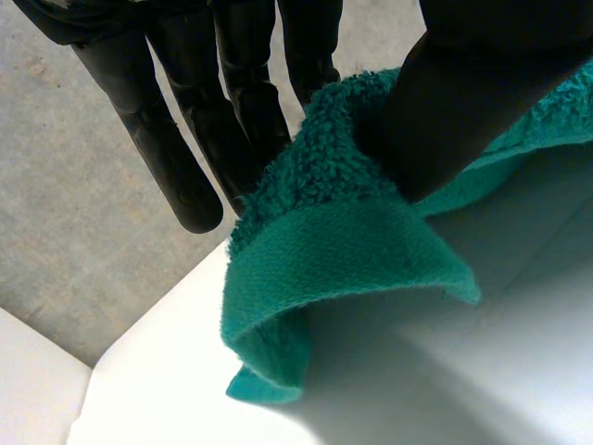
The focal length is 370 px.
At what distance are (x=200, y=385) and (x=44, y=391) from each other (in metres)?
0.32

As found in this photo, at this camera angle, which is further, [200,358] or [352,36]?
[352,36]

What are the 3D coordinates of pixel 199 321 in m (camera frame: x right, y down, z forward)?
(-0.137, 0.134, 0.509)

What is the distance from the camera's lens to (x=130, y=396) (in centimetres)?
47.3

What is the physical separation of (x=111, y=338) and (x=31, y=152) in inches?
14.06

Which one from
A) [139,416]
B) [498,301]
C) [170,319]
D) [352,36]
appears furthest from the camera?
[352,36]

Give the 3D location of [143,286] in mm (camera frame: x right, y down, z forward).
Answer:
(-292, 114, 687)

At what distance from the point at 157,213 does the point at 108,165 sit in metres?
0.12

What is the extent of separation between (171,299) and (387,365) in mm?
490

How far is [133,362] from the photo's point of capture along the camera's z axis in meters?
0.55

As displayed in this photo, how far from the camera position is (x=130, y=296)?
0.68 meters

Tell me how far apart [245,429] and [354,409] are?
100 mm

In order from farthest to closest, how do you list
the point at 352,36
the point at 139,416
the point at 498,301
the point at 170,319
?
the point at 352,36 → the point at 170,319 → the point at 139,416 → the point at 498,301

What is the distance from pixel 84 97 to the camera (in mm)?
593

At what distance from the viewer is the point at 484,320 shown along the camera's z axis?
24.7cm

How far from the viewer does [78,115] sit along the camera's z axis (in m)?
0.59

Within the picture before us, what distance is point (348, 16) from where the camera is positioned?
0.73 meters

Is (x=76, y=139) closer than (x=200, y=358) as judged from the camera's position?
No

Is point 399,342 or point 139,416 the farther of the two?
point 139,416

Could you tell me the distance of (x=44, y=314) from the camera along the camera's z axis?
637 millimetres

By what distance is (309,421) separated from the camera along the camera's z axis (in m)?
0.27

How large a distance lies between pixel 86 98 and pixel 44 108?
64 millimetres

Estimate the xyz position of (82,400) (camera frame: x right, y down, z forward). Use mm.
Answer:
(-342, 280, 575)
